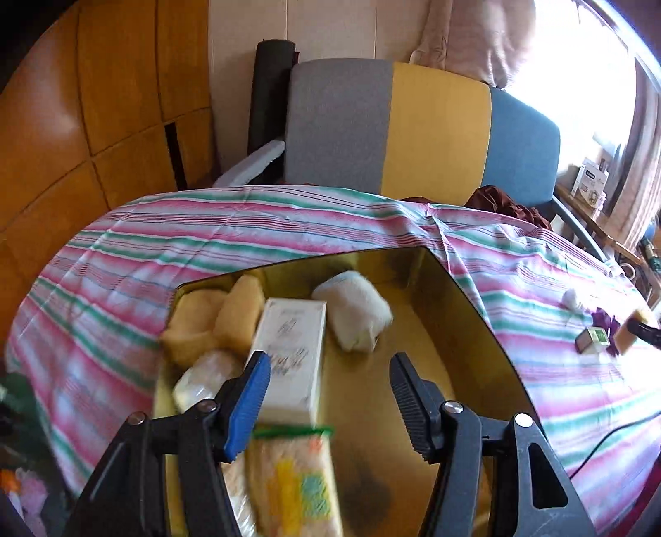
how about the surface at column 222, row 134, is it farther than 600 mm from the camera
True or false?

true

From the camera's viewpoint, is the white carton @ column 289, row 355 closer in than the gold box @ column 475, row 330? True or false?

true

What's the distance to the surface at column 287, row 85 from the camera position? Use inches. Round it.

30 in from the camera.

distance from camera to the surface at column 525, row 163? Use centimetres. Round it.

That's 67 cm.

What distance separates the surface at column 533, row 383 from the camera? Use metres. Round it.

About 0.20 m.

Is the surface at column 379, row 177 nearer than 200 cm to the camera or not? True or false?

true

